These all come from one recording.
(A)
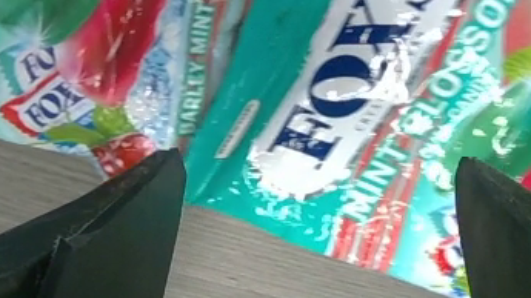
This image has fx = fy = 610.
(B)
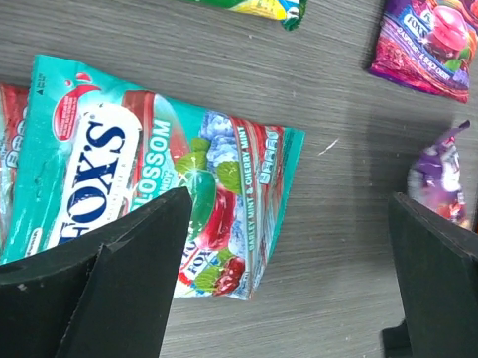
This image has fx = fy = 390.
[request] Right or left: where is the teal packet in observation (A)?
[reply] right
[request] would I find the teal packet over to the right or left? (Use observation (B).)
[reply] left
